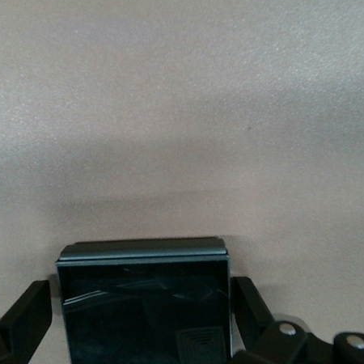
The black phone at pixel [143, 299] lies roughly 3.9 cm from the fingertips.
